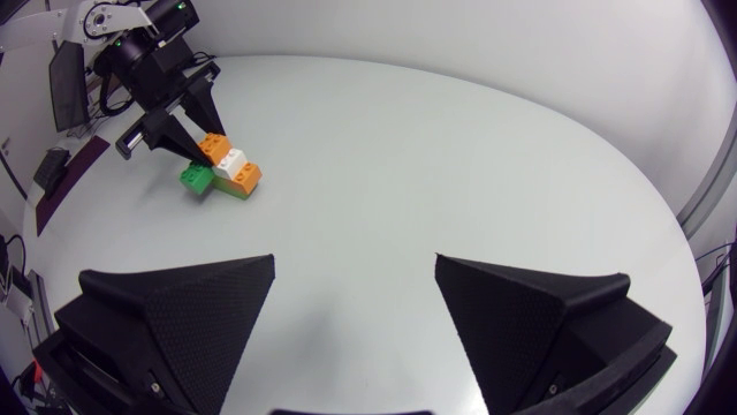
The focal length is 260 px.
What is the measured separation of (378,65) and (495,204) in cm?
46.0

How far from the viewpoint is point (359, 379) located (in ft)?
0.56

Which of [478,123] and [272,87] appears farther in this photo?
[272,87]

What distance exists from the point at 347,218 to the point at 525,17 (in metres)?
0.54

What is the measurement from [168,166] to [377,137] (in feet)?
1.17

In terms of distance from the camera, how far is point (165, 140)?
0.22 meters

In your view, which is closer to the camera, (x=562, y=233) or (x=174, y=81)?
(x=174, y=81)

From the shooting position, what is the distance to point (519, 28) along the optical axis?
15.38 inches

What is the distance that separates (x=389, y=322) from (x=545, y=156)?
1.168 ft

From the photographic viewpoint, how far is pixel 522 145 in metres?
0.36

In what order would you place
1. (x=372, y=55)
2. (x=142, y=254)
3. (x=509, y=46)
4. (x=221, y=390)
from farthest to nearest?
(x=372, y=55) → (x=509, y=46) → (x=142, y=254) → (x=221, y=390)

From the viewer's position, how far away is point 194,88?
23.6 centimetres

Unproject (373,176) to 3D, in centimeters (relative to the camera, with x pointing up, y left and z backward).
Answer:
(2.1, -1.8, -32.3)

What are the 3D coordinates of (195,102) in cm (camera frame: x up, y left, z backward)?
(10.4, 18.5, -24.3)

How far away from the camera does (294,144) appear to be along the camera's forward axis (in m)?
0.37

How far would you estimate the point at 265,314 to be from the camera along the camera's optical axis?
0.21 m

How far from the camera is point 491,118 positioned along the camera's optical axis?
1.374 ft

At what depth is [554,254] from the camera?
0.23 meters

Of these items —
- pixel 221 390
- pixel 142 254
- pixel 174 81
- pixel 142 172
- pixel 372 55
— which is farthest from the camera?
pixel 372 55

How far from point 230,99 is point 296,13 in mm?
317

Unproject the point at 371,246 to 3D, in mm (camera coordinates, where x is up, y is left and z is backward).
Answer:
(-52, -13, -257)

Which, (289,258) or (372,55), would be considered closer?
(289,258)

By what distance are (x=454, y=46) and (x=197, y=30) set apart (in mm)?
941
